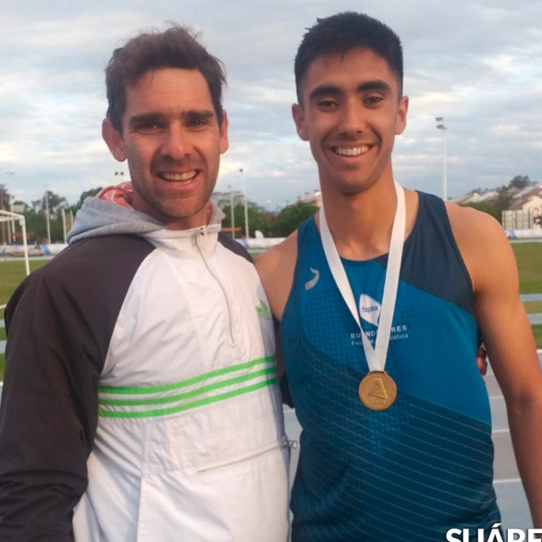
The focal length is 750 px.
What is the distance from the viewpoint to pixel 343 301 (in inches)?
83.5

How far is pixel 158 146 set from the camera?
2.03 meters

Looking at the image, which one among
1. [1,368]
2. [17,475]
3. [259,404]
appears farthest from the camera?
[1,368]

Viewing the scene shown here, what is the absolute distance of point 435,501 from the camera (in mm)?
2029

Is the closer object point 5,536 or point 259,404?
point 5,536

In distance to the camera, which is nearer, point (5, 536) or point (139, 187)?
point (5, 536)

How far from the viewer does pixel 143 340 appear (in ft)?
6.04

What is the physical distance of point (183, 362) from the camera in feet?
6.12

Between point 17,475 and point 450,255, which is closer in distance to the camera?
point 17,475

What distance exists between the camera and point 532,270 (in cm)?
2446

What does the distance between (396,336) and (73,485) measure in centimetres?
92

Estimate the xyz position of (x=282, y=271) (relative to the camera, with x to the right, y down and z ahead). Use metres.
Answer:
(0.03, 0.00, 2.30)

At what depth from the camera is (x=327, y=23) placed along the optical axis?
2.26 m

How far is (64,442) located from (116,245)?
1.67 feet

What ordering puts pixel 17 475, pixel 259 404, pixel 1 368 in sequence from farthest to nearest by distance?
pixel 1 368 > pixel 259 404 > pixel 17 475

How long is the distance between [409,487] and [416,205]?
32.5 inches

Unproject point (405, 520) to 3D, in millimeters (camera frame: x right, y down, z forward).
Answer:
(363, 675, 2023)

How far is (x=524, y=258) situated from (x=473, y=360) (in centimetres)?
3039

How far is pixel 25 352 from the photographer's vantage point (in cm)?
172

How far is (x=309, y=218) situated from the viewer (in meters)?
2.63

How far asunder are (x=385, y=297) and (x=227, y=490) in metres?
0.67

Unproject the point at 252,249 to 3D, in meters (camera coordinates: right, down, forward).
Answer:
(-1.11, -1.30, 45.70)

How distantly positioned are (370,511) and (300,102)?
1.23 metres
